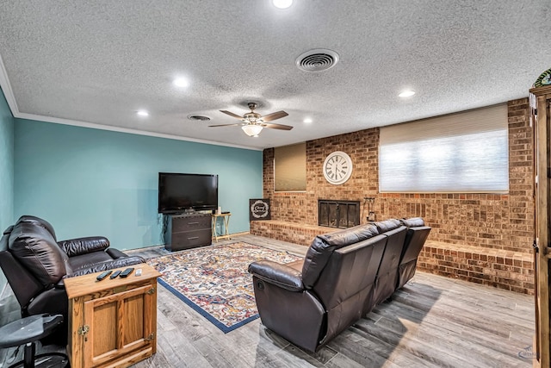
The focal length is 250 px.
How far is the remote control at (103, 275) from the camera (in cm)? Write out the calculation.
Edge pixels: (96, 280), (111, 270)
True size parallel to the image plane ≈ 13.5 cm
Apparent size = √((111 − 96)² + (280 − 270)²) = 18 px
Depth = focal length × true size / apparent size = 250 × 13.5 / 18 = 187.5 cm
